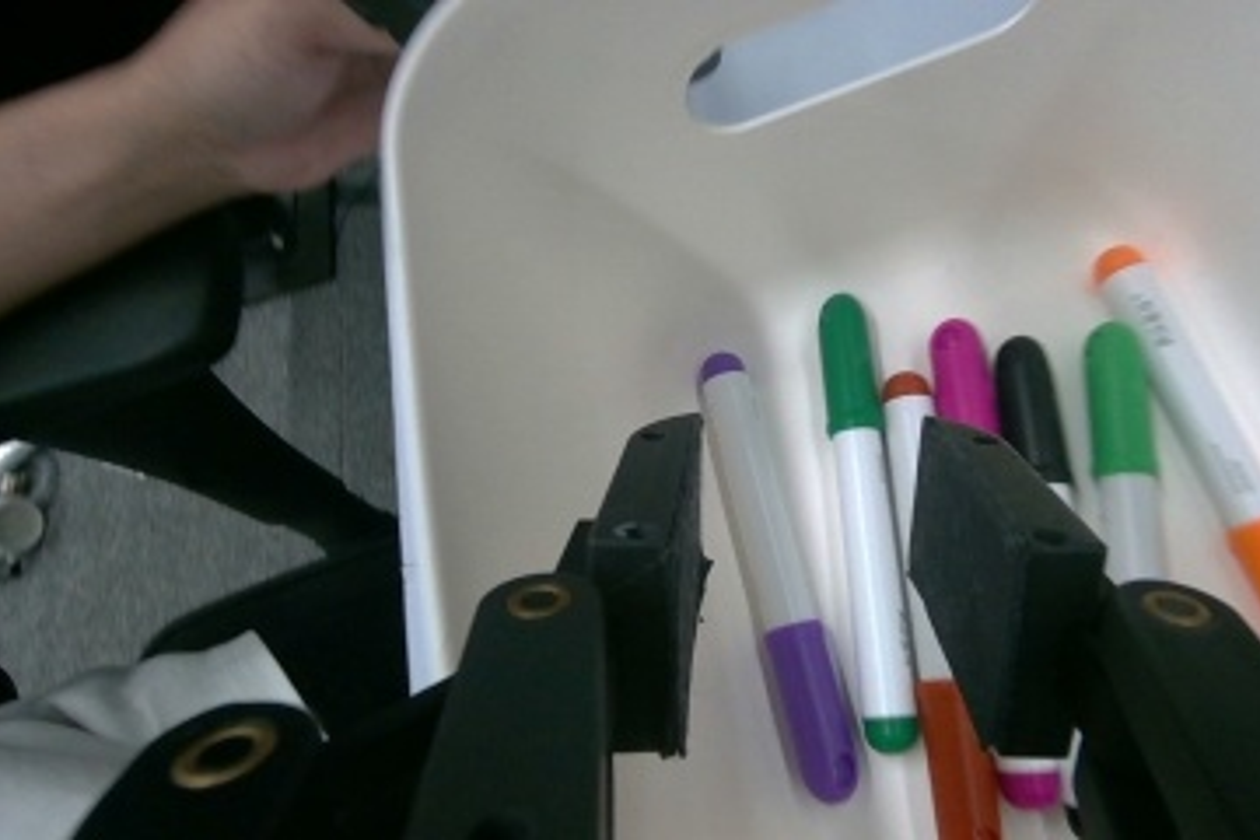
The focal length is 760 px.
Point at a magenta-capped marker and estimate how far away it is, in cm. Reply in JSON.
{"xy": [964, 386], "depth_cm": 21.6}
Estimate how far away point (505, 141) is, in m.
0.15
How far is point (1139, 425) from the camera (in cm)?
20.2
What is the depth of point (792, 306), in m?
0.24
